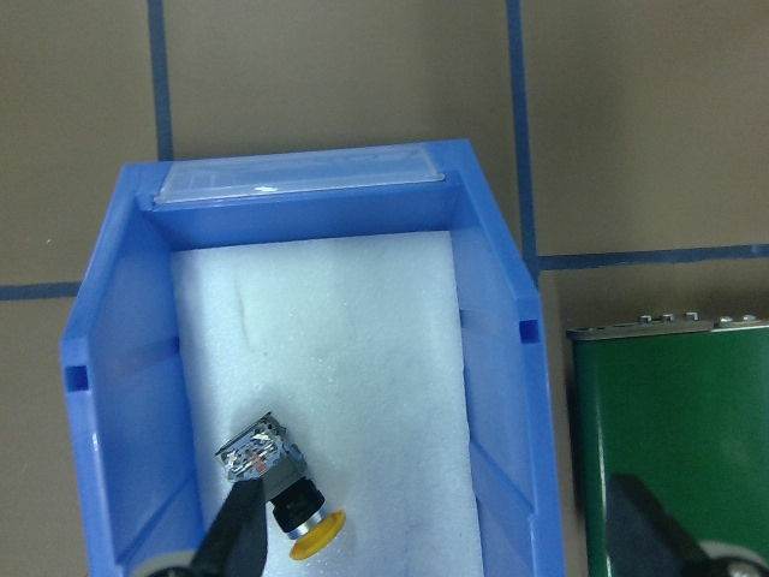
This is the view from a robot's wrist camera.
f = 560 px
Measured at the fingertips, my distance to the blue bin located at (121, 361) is 17.0 cm.
